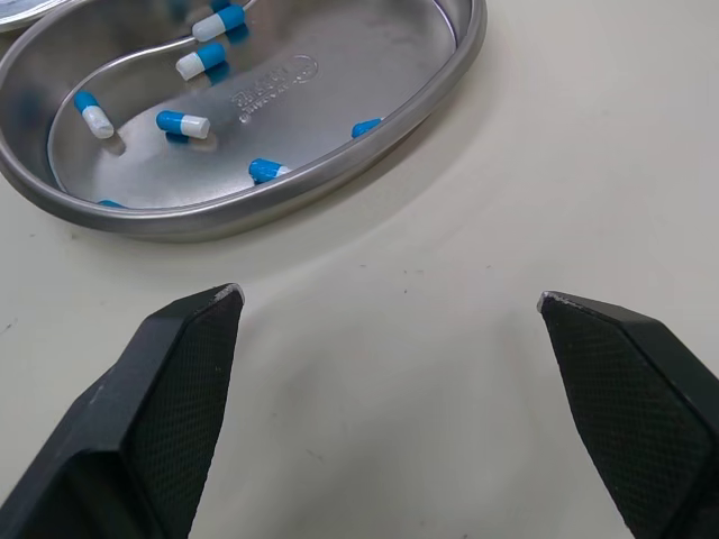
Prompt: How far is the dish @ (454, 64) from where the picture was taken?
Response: 145 millimeters.

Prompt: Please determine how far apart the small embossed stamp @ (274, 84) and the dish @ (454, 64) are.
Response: 71 millimeters.

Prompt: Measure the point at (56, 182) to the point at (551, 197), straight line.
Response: 168 millimeters.

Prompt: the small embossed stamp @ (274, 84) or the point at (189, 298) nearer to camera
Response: The point at (189, 298).

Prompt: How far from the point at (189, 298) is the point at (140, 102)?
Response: 119 millimeters.

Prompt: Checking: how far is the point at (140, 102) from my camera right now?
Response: 167 millimeters.

